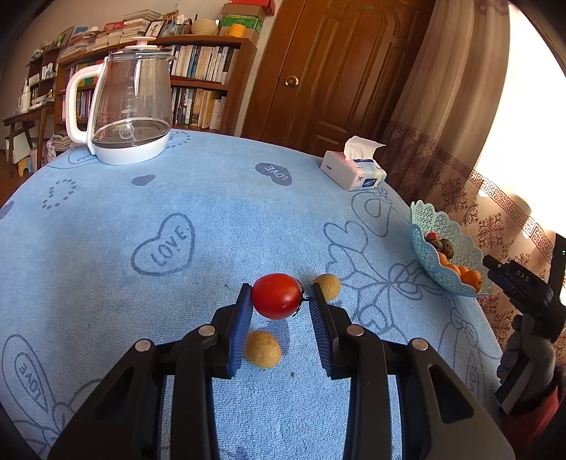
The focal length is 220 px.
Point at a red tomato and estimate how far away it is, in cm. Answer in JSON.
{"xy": [277, 296], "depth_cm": 10.8}
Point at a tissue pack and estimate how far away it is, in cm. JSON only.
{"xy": [353, 170], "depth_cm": 38.2}
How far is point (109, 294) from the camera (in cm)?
12.8
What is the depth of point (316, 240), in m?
0.257
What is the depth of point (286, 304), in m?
0.108
